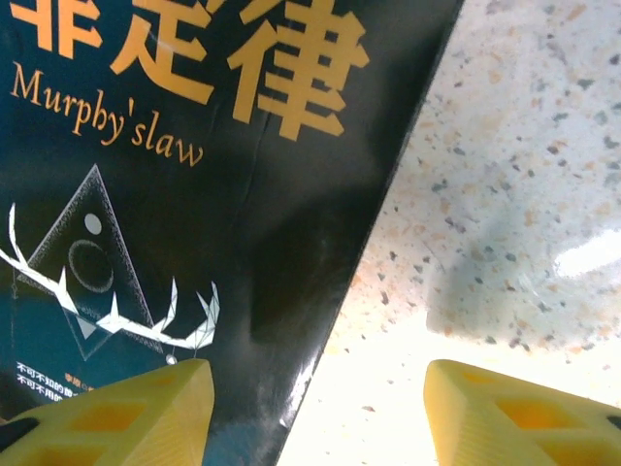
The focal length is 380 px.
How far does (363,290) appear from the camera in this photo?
0.350 ft

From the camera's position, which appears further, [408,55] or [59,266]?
[59,266]

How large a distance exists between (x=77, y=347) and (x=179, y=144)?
8.4cm

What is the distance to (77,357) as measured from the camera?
12.8 cm

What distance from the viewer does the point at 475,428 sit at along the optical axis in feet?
0.215

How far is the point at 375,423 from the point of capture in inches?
4.76

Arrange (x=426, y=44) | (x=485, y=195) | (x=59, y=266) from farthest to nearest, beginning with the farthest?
(x=59, y=266) > (x=485, y=195) > (x=426, y=44)

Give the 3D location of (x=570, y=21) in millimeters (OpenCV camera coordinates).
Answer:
(51, -43, 75)

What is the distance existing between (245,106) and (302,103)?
13 millimetres

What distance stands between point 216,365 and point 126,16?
9.1 centimetres

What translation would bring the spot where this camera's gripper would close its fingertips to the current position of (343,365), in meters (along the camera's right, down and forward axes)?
(0.008, 0.005, 0.024)

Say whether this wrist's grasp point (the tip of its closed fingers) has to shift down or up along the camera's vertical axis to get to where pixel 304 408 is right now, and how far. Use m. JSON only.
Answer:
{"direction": "down", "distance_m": 0.023}

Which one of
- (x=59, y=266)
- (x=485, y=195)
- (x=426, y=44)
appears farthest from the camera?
(x=59, y=266)

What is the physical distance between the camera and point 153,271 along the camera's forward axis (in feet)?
0.344

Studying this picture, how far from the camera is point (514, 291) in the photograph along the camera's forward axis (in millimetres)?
95

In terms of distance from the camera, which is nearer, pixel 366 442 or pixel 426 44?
pixel 426 44

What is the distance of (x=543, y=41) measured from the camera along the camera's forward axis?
77mm

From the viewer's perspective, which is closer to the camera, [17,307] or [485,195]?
[485,195]

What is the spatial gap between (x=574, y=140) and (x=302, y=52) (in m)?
0.061

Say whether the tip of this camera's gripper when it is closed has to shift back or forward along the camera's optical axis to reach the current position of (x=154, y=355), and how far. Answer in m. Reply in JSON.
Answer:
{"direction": "forward", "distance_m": 0.023}

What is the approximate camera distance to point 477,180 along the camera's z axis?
8.9cm

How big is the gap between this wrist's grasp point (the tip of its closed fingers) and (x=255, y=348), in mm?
20

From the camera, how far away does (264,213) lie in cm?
8.9

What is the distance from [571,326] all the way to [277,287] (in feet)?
0.243

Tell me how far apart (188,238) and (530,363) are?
9.6 centimetres

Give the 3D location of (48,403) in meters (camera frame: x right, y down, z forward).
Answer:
(-0.100, 0.063, 0.142)

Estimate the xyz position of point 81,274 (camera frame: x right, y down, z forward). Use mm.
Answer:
(-70, 11, 114)
